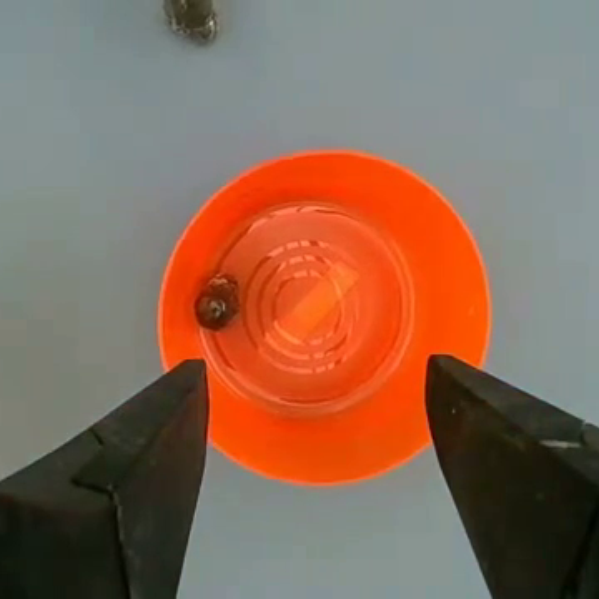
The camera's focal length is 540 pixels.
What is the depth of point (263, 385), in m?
0.229
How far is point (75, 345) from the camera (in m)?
0.223
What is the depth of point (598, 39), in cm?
23.5
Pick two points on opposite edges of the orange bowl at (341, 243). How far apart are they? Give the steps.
True size ≈ 11.7 cm
Opposite edges: (228, 456), (413, 175)
Size in the image = sqrt((413 - 228)^2 + (456 - 175)^2) = 336 px
